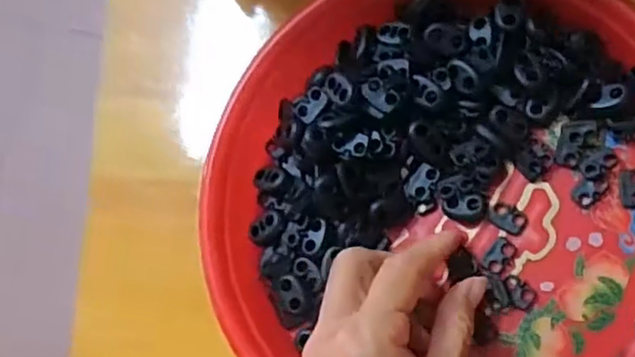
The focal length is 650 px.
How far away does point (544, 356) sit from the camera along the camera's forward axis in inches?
11.29

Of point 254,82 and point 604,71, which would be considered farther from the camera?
point 254,82

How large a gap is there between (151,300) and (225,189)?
0.378 feet

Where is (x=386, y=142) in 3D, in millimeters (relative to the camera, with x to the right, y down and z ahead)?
(34, -17, 325)

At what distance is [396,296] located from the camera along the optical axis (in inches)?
10.30

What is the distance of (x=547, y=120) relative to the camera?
310 millimetres

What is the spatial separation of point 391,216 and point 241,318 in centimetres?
8.7

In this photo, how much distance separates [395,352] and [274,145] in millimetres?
148

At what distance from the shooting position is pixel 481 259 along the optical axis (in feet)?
1.007

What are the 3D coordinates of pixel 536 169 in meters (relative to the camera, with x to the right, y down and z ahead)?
(0.106, -0.005, 0.308)

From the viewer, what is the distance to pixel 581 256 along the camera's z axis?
29.0 cm

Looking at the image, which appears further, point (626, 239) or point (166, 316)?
point (166, 316)

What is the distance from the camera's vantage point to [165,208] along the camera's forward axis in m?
0.440

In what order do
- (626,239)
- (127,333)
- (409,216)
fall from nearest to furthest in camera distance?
(626,239) → (409,216) → (127,333)

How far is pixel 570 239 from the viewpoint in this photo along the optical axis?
0.963ft

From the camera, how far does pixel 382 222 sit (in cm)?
33.1

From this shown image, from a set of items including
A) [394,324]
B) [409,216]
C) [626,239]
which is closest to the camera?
[394,324]

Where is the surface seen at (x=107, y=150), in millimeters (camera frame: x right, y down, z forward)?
(-111, -12, 413)

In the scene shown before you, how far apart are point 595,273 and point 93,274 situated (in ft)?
0.883

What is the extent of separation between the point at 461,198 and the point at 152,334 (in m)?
0.212

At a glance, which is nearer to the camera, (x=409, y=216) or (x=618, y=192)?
(x=618, y=192)

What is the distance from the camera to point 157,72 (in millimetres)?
443

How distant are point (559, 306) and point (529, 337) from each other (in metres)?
0.021
